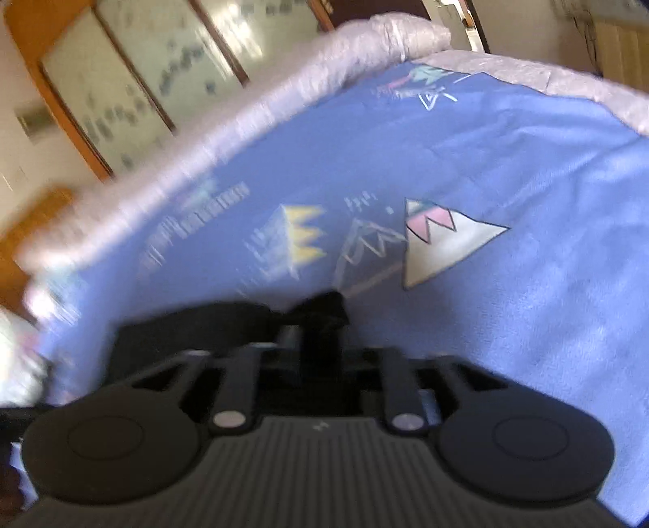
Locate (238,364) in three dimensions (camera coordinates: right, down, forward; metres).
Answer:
(-0.024, 0.028, 0.081)

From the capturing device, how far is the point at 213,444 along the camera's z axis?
4.9 cm

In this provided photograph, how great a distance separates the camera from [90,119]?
1.600 metres

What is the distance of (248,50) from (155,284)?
6.061 feet

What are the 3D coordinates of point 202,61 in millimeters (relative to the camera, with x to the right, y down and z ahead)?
(-804, -1390, 1576)

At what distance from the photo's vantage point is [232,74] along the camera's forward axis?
1.668m

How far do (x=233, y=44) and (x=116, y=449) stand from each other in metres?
2.182

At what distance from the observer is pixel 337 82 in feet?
2.141

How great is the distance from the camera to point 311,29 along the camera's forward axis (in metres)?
1.502

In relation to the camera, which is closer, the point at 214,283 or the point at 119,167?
the point at 214,283

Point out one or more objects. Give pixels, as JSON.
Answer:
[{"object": "pants", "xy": [203, 325]}]

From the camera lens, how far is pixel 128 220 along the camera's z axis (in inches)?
33.78

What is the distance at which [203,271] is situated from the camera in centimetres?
38.3

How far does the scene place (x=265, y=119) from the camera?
695mm

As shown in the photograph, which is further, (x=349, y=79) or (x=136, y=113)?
(x=136, y=113)

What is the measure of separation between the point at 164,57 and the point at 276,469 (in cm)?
233.0

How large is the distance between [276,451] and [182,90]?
90.20 inches

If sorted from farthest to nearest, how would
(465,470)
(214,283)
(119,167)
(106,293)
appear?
(119,167)
(106,293)
(214,283)
(465,470)
